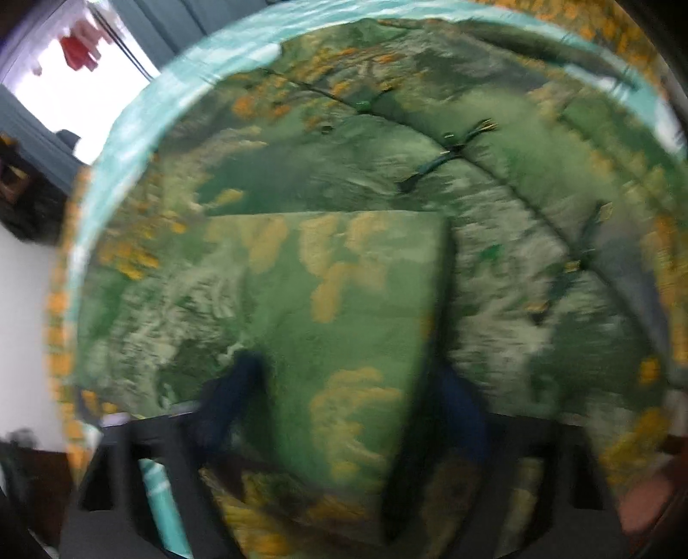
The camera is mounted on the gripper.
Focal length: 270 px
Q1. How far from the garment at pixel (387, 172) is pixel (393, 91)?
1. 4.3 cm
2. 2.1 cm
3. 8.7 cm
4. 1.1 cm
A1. 3

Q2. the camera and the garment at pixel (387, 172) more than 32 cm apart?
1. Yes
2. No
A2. 2

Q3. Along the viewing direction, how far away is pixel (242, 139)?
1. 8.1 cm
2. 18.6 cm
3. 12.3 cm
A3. 2

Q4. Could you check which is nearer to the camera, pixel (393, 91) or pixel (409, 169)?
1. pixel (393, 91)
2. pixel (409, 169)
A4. 2

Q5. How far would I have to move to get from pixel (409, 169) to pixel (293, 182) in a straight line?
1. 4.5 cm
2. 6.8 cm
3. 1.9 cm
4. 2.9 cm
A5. 2

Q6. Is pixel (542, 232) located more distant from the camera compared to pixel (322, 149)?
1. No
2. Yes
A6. 1

